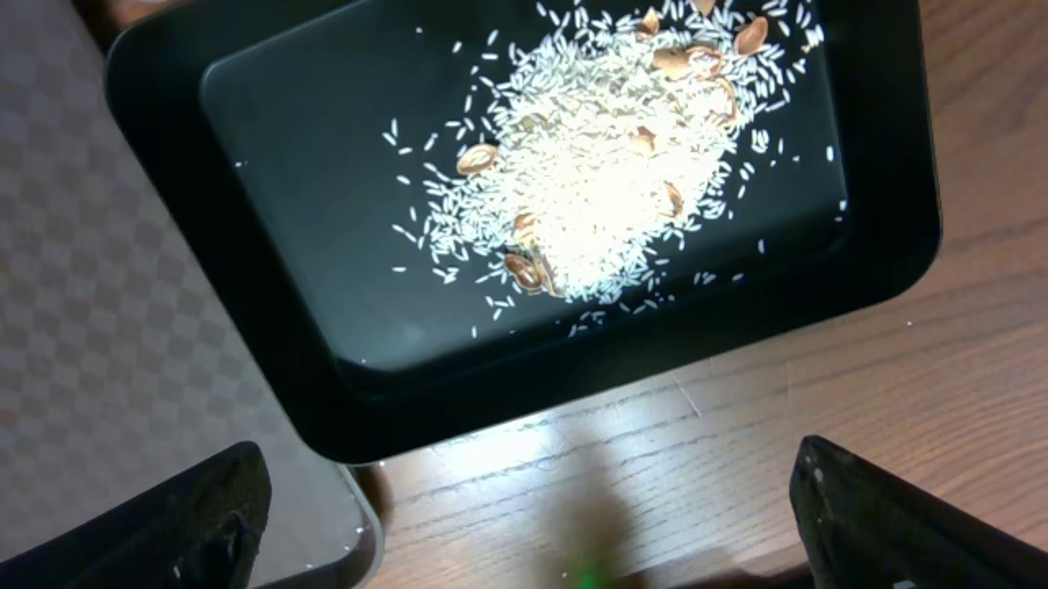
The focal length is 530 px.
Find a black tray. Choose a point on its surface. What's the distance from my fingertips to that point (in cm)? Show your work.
Where the fingertips would meet: pixel (517, 487), depth ≈ 9.5 cm
Black tray: pixel (311, 280), depth ≈ 24.7 cm
Ahead = object depth - fingertip depth = 24.7 - 9.5 = 15.2 cm
Right of the fingertips ≈ -9.6 cm
Down from the fingertips ≈ -4.0 cm
Straight-line distance = sqrt(ahead^2 + right^2 + down^2) = sqrt(15.2^2 + (-9.6)^2 + (-4.0)^2) = 18.4 cm
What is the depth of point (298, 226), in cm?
23.9
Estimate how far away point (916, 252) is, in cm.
20.9
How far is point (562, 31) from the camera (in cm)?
21.2
